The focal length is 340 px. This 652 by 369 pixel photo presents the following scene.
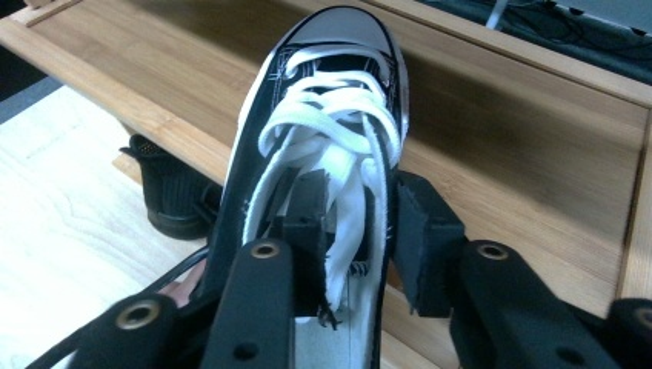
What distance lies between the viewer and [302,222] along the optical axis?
0.077m

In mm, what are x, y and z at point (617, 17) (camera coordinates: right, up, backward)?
(1348, 769, -1538)

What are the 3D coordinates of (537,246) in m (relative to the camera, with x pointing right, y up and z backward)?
(0.111, -0.033, -0.175)

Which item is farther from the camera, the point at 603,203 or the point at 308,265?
the point at 603,203

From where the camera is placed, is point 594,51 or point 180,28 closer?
point 180,28

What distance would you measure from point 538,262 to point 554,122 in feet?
0.346

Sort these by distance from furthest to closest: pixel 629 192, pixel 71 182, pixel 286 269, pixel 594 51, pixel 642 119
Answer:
pixel 594 51
pixel 71 182
pixel 642 119
pixel 629 192
pixel 286 269

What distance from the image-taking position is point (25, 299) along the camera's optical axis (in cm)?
33.3

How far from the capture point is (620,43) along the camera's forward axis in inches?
61.19

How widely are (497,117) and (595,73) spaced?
92 millimetres

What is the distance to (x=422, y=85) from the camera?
0.782 ft

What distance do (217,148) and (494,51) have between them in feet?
0.723

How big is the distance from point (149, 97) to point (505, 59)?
26.0cm

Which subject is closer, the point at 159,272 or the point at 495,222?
the point at 495,222

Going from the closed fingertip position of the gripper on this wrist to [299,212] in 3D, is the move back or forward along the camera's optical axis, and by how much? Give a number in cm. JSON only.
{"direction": "back", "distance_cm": 3.2}

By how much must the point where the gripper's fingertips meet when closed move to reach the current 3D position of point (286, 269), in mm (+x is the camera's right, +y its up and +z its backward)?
(-16, -10, 46)

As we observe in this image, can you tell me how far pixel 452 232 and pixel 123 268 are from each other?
1.229 feet

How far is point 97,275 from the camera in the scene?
34.6cm

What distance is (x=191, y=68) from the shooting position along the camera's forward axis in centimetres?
24.1

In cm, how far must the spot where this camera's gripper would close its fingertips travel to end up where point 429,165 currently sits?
10.6

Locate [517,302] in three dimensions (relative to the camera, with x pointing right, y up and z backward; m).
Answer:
(0.033, -0.020, -0.057)

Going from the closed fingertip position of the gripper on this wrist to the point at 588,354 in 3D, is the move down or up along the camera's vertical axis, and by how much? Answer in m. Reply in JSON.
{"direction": "down", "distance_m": 0.018}

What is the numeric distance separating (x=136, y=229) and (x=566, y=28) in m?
1.988

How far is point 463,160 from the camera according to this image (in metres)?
0.204

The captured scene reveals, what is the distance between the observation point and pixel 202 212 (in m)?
0.245

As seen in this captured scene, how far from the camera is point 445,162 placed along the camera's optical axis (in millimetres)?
203

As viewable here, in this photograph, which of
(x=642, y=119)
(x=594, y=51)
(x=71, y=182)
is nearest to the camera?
(x=642, y=119)
